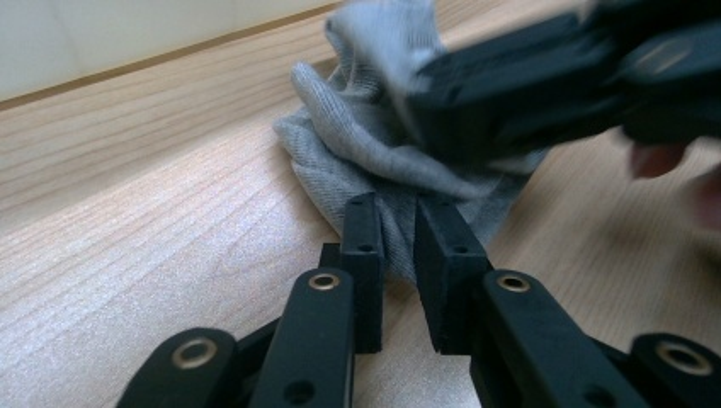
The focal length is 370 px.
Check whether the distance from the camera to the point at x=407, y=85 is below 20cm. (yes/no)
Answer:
yes
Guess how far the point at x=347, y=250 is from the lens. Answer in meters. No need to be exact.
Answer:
0.07m
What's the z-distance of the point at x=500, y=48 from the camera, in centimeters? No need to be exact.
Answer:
9cm
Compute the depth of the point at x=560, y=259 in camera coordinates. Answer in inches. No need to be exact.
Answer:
5in
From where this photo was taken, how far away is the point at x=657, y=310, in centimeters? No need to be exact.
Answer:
13cm
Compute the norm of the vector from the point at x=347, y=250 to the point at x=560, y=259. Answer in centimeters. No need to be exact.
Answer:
10cm
